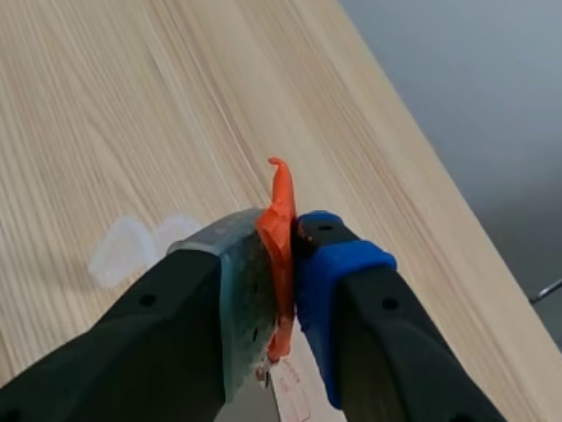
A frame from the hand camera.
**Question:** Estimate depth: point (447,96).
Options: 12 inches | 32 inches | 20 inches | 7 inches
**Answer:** 32 inches

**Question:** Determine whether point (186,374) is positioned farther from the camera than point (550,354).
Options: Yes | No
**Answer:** No

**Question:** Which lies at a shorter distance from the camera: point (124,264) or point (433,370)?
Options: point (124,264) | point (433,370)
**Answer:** point (433,370)

